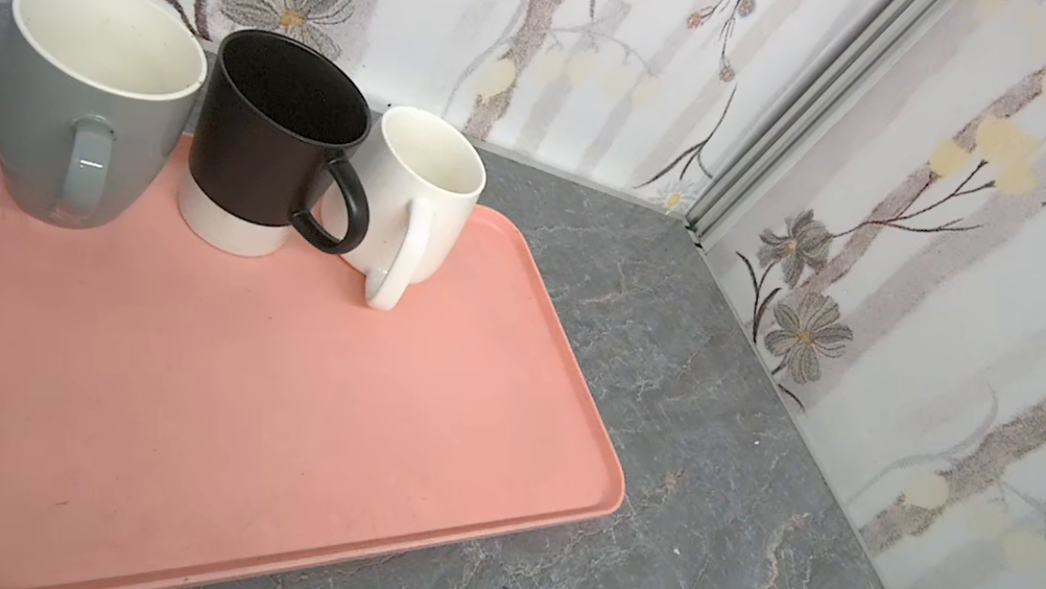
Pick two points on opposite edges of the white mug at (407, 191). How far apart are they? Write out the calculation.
True span ≈ 11.8 cm
Edges: (361, 272), (448, 123)
Span in pixels = √((448 − 361)² + (272 − 123)²) = 173 px
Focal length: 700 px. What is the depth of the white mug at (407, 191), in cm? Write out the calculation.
Depth = focal length × true span ÷ span in pixels = 700 × 11.8 ÷ 173 = 47.7 cm
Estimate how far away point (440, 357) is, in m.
0.482
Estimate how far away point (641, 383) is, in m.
0.624
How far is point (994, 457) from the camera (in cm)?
69.8
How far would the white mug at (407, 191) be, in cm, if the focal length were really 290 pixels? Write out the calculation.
Depth = focal length × true span ÷ span in pixels = 290 × 11.8 ÷ 173 = 19.8 cm
